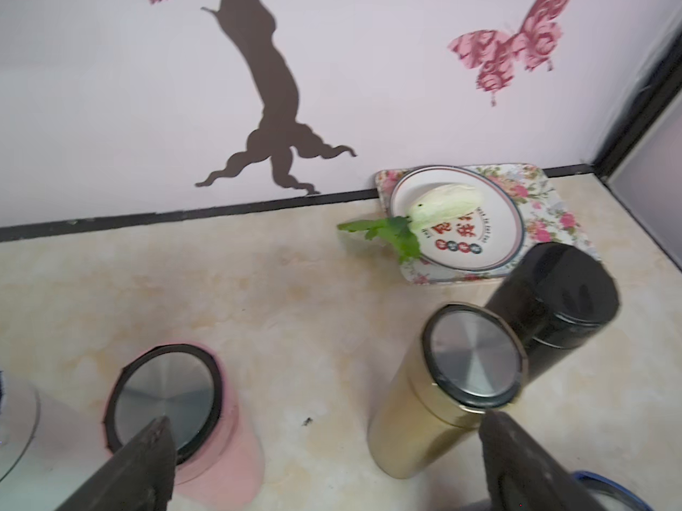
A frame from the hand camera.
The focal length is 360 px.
**Question:** Of the two sideways gaps around the pale vegetable at 451,201, is the gap to the left border the larger one?
**Answer:** Yes.

**Question:** Pulling the steel lid at 473,349 to centre it in the picture: is the trailing edge its left or right side?
**Answer:** Right.

**Question:** Suppose scene points in front of the lens get negative z values. Which object's z is the minimum of the two, the steel lid at 473,349 or the pale vegetable at 451,201?
**Answer:** The pale vegetable.

